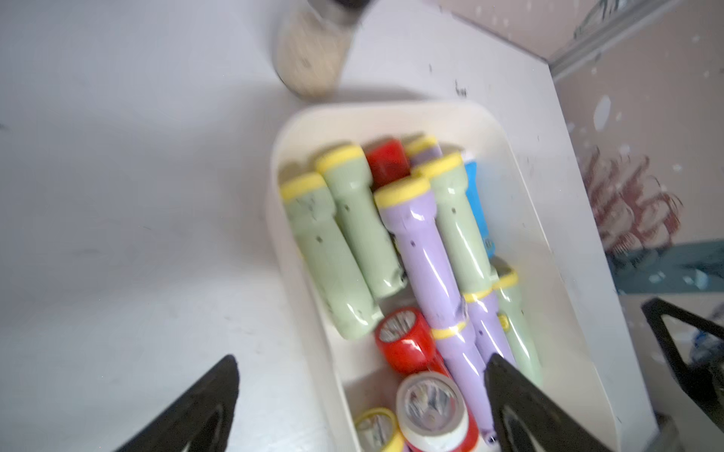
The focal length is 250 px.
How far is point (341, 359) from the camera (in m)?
0.216
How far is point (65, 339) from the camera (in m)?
0.142
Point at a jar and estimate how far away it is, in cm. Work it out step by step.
Pixel: (309, 58)
Endpoints: (279, 23), (348, 53)
Size in the image = sqrt((348 - 279)^2 + (53 - 23)^2) = 75 px
Actual size ≈ 6.5 cm
Depth = focal length * actual size / size in the image = 250 * 6.5 / 75 = 21.7 cm
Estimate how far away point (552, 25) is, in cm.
52.5
